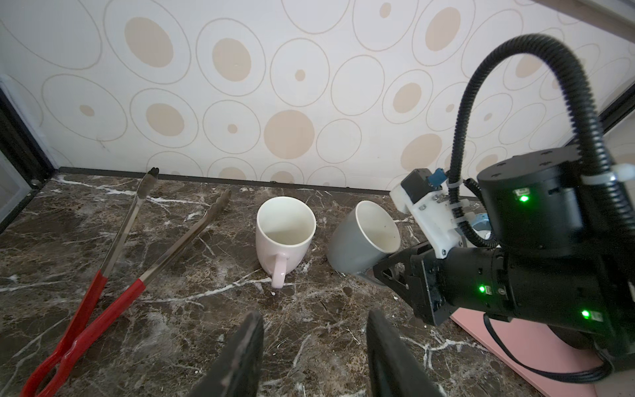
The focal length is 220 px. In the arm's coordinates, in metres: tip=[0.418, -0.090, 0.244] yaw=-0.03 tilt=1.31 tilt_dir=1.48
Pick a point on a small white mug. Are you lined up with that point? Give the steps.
Small white mug: pixel (285, 218)
Where the gripper would land, going straight down: below the image
Offset right in the image ≈ -0.007 m
Offset up in the image ≈ 0.193 m
Image right, in the arm's axes = (cos(yaw), sin(yaw)) = (cos(-0.03), sin(-0.03)) = (1.000, -0.030)
Image up, in the arm's axes = (-sin(yaw), cos(yaw)) = (0.030, 1.000)
Move = offset right · image right + offset up · image up = -0.007 · (1.000, -0.030) + 0.193 · (0.030, 1.000) = (-0.001, 0.193) m
New position = tip + move = (0.418, -0.090) + (-0.001, 0.193) = (0.417, 0.103) m
Distance to move = √((-0.001)² + 0.193²) = 0.193 m
Lined up (within 0.02 m)? 0.193 ≥ 0.02, so no
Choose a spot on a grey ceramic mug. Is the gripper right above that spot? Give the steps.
Grey ceramic mug: pixel (364, 239)
Where the gripper would land, going straight down: below the image
Offset right in the image ≈ 0.096 m
Offset up in the image ≈ 0.146 m
Image right, in the arm's axes = (cos(yaw), sin(yaw)) = (cos(-0.03), sin(-0.03)) = (1.000, -0.030)
Image up, in the arm's axes = (-sin(yaw), cos(yaw)) = (0.030, 1.000)
Move = offset right · image right + offset up · image up = 0.096 · (1.000, -0.030) + 0.146 · (0.030, 1.000) = (0.100, 0.143) m
New position = tip + move = (0.418, -0.090) + (0.100, 0.143) = (0.518, 0.053) m
Distance to move = √(0.100² + 0.143²) = 0.174 m
Lined up (within 0.02 m)? 0.174 ≥ 0.02, so no
